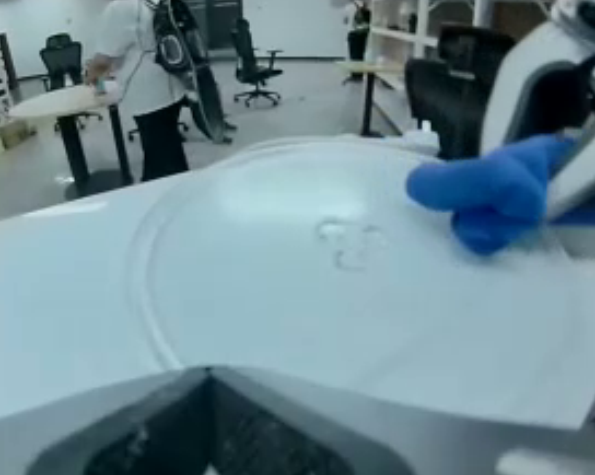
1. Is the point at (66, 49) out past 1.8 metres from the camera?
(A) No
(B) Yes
B
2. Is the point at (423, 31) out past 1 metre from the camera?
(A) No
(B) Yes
B
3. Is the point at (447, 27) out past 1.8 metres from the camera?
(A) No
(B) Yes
A
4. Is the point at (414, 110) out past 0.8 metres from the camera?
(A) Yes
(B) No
A
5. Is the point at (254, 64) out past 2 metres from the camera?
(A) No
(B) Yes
B
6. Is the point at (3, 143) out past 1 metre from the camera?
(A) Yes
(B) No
A
